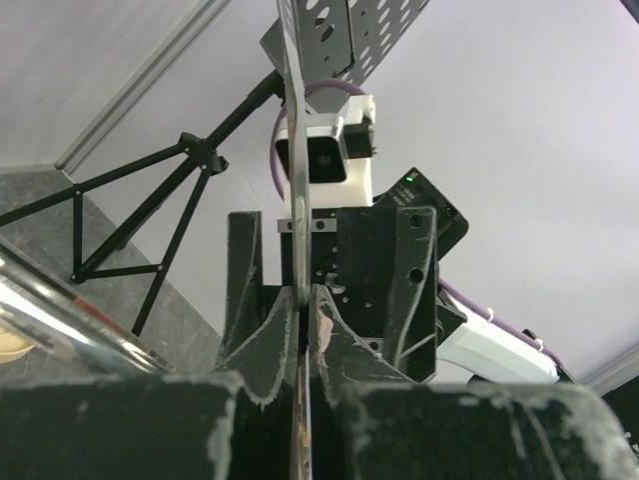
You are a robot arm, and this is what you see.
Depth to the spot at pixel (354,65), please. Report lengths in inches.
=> 24.0 in
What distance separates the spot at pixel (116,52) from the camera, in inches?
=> 27.5 in
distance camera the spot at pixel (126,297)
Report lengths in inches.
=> 28.1 in
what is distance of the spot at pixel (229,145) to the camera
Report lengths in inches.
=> 32.6 in
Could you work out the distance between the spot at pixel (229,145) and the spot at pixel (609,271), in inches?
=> 30.0 in
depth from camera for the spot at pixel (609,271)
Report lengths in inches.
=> 32.4 in
